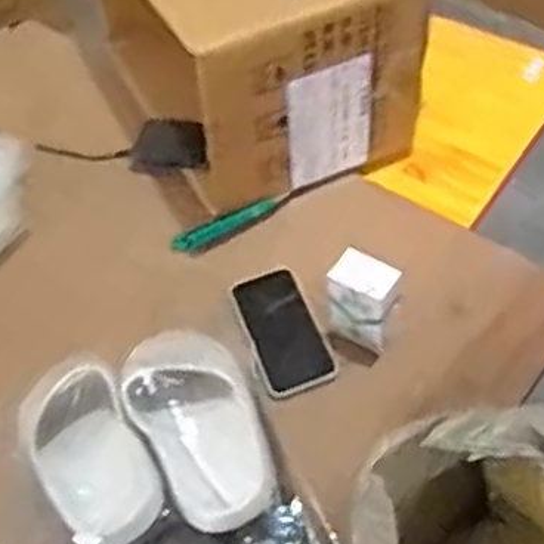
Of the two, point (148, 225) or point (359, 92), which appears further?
point (148, 225)

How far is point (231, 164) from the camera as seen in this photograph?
97.0 cm

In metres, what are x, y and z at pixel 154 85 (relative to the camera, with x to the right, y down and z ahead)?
(-0.167, -0.267, 1.267)

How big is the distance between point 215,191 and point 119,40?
1.251 ft

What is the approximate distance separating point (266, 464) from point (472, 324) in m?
0.312

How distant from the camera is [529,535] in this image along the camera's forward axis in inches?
30.72

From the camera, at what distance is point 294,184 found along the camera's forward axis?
102.8cm

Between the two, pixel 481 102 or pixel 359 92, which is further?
pixel 481 102

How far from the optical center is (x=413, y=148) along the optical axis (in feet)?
3.581

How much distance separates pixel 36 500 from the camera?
2.487ft

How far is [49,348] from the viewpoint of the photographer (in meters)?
1.100

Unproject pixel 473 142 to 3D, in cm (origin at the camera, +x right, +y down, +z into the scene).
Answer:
(28.9, -18.3, 121.2)

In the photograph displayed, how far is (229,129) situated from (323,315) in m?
0.225

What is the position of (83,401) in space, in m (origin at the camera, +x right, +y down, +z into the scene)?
(-0.195, 0.136, 0.897)

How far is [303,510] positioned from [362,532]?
0.263 m

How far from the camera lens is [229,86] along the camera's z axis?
90.3 cm

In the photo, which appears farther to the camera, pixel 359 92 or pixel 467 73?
pixel 467 73

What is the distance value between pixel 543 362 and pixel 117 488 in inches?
17.99

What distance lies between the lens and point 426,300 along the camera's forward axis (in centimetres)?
93.6

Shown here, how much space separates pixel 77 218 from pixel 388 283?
0.435 metres

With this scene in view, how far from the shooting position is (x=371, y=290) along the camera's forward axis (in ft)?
2.787
